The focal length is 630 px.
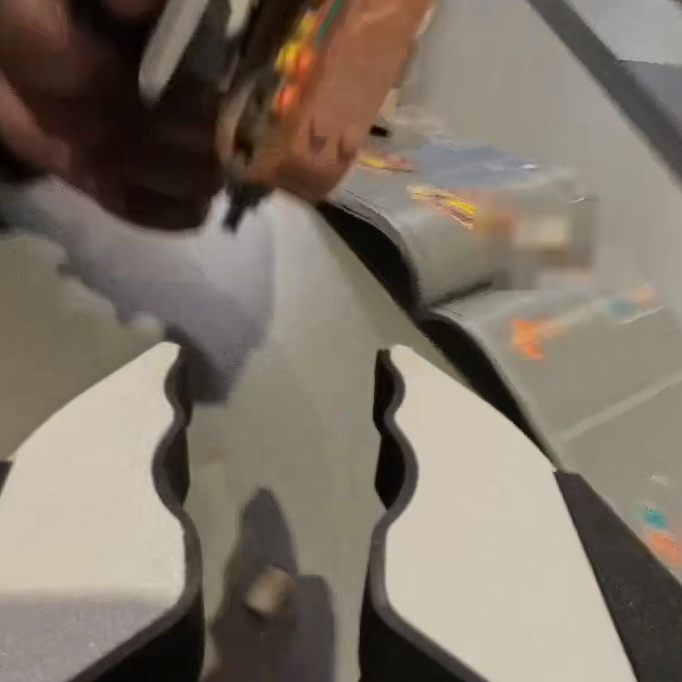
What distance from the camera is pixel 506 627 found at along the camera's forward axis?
7.0 centimetres

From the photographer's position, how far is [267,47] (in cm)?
15.7

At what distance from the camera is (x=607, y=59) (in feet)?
1.971

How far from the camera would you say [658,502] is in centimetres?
27.8

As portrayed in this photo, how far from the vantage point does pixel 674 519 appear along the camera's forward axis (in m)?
0.275

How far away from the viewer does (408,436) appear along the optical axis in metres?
0.101

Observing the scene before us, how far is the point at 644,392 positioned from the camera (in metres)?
0.311

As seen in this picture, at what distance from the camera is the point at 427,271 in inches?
12.17
